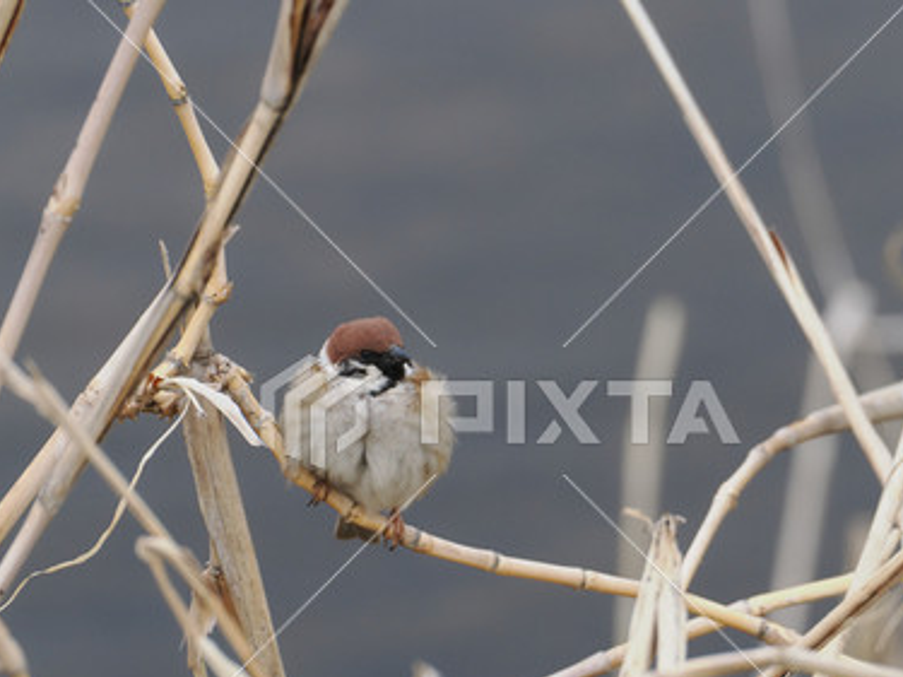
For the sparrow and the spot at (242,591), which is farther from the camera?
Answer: The sparrow.
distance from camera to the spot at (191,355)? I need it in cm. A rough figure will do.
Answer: 73 cm.
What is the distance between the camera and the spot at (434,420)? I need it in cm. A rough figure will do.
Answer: 95 cm.
